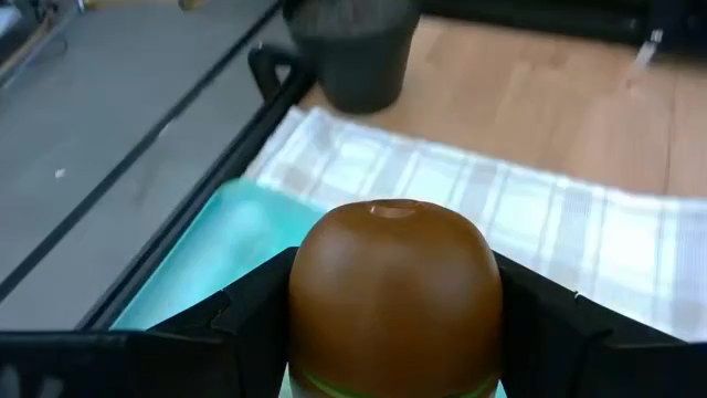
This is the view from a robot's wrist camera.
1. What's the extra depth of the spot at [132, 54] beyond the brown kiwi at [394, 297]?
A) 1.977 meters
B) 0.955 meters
A
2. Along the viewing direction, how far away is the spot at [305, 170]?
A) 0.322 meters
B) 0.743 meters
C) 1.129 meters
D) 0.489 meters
A
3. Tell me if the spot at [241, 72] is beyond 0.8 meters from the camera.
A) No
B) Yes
B
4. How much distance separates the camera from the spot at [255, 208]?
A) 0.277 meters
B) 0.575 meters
A
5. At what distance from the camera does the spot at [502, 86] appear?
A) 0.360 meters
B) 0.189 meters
A
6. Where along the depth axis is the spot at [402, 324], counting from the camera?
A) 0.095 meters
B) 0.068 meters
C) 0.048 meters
B
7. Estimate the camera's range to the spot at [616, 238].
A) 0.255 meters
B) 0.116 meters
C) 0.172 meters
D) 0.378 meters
A
